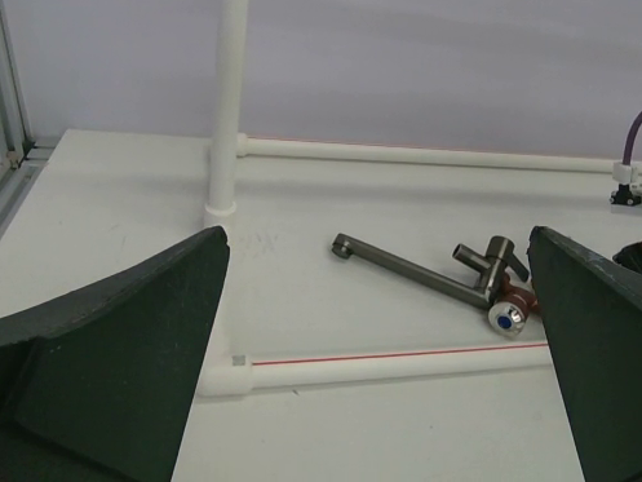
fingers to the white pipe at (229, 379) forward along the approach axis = 6.3 cm
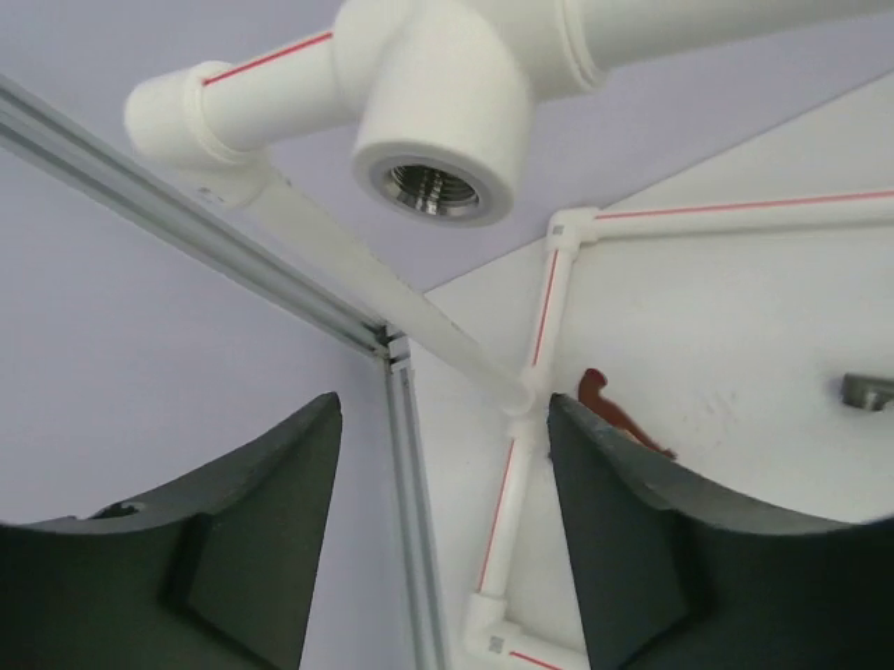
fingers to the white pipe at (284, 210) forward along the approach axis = 11.6 cm
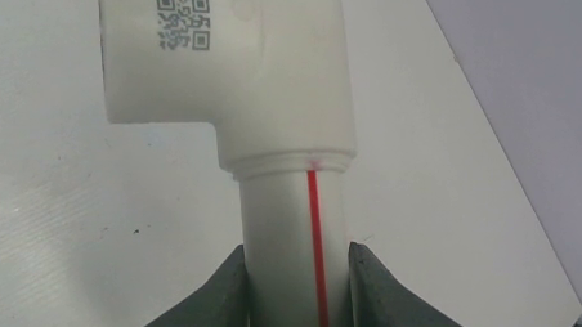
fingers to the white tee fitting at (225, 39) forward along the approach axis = 0.8 cm
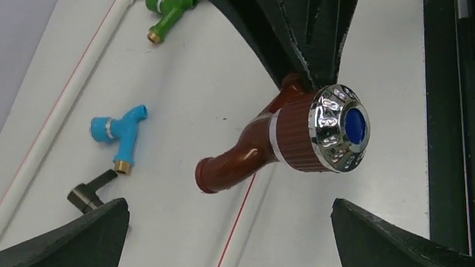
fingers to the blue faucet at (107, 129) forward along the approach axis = 28.5 cm
